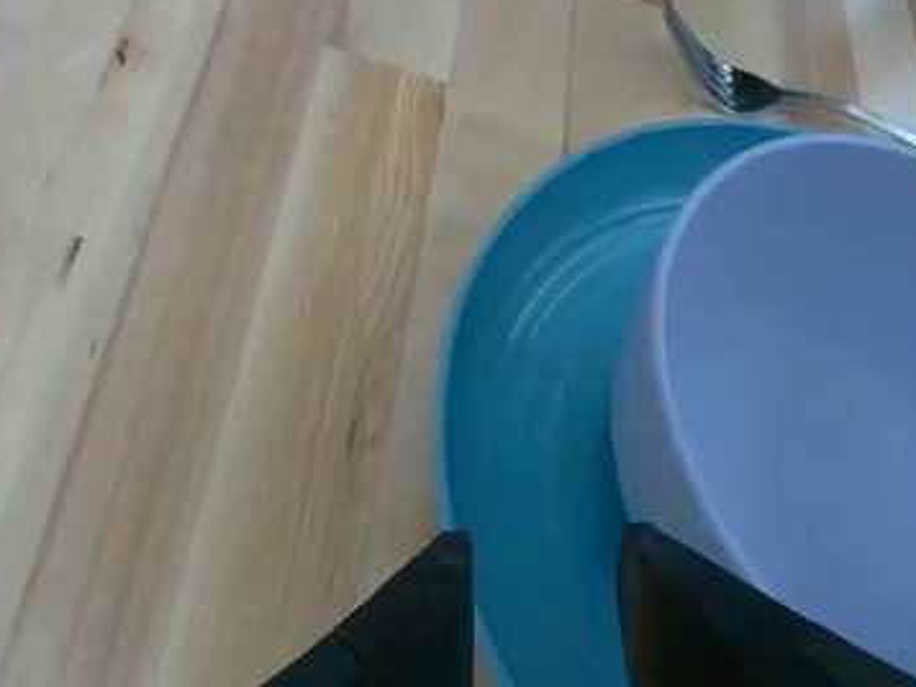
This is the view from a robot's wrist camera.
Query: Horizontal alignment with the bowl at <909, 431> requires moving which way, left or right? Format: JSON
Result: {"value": "right"}
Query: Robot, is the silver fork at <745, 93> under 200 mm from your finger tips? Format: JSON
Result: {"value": false}
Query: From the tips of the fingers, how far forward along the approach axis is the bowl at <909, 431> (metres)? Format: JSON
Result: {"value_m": 0.136}
